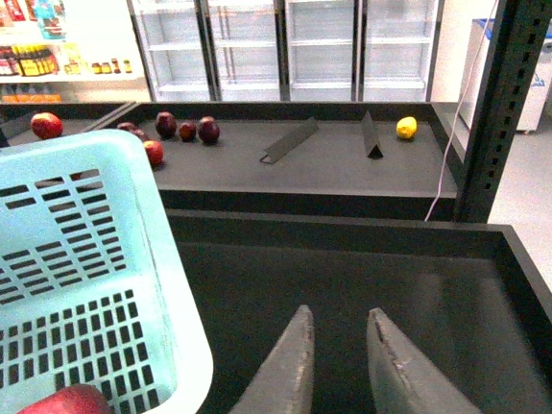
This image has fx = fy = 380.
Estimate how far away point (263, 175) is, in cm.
109.2
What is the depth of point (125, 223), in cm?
40.0
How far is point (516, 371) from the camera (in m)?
0.56
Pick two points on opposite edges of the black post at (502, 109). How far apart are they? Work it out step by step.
Real size ≈ 7.3 cm
Opposite edges: (478, 101), (520, 115)
Apparent size = √((520 − 478)² + (115 − 101)²) = 44 px
